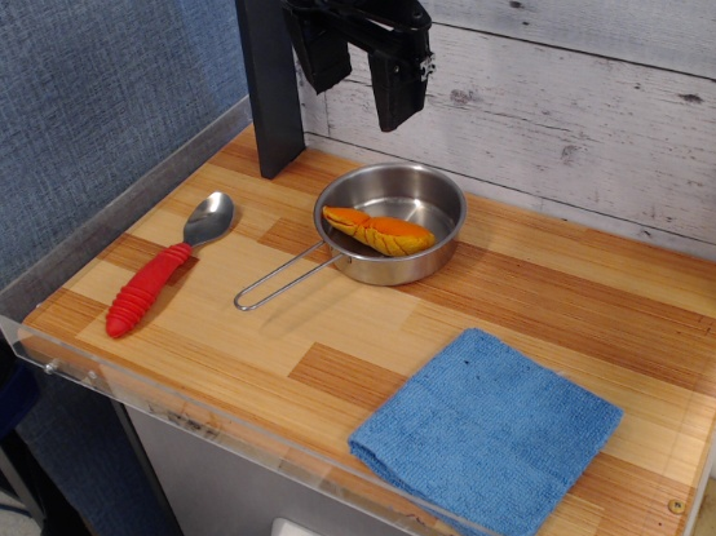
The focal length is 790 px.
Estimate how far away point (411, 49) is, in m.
0.369
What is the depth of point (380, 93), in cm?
38.5
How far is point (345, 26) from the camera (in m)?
0.386
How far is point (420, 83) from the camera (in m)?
0.397
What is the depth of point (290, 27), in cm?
40.6
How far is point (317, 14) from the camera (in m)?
0.398
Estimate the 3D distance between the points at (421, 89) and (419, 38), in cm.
4.4
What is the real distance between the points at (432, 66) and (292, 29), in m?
0.085
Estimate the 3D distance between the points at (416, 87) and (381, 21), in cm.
5.0
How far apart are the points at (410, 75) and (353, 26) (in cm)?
4.1
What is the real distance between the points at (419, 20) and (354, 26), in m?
0.047
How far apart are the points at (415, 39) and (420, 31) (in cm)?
0.7
